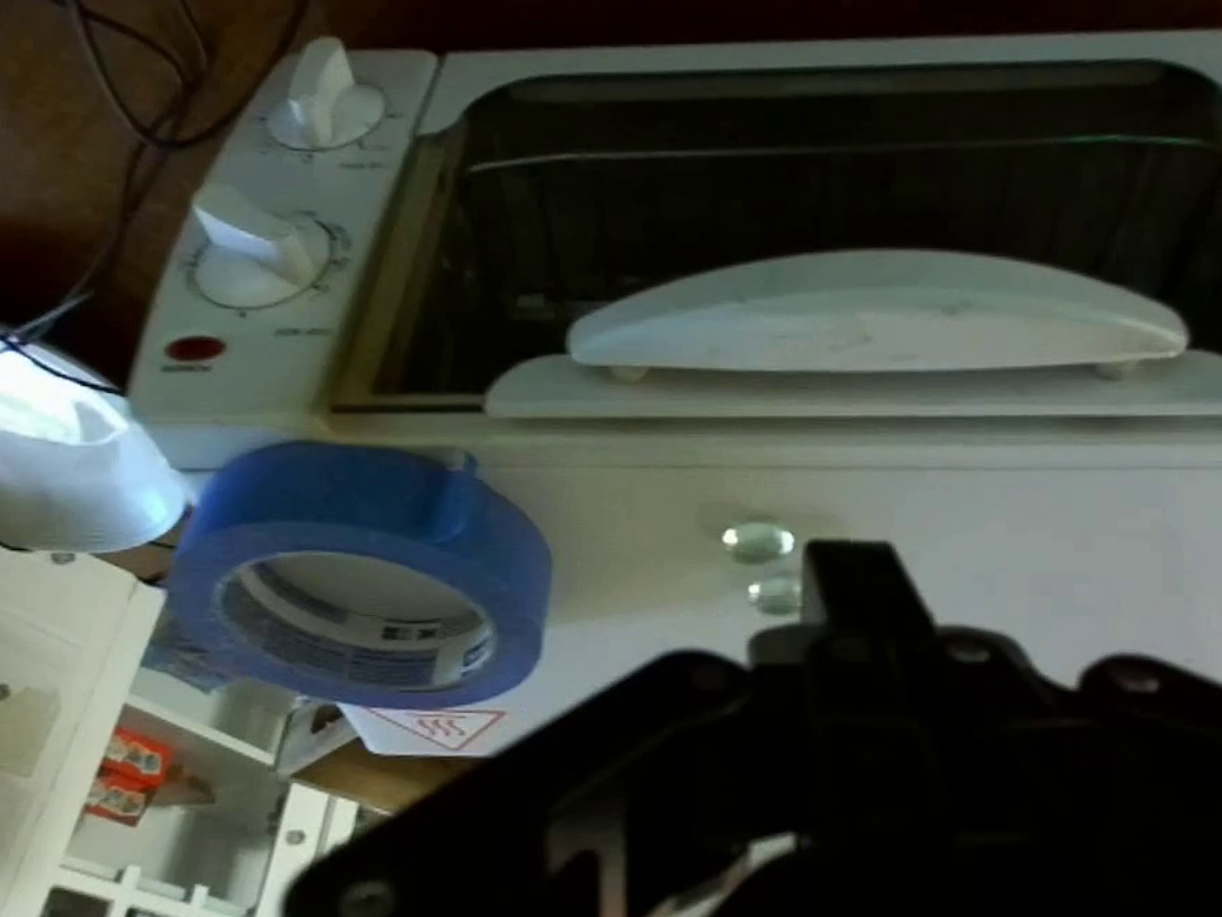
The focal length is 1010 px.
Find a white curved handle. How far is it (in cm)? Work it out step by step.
Location: (876, 316)
Edge pixels: (592, 311), (1174, 311)
Size in the image = 1174 - 592 = 582 px
True size ~ 13.8 cm
Distance = focal length * true size / size in the image = 1010 * 13.8 / 582 = 23.9 cm
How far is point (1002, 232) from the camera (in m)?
0.380
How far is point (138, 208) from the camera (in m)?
0.448
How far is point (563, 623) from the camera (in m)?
0.340
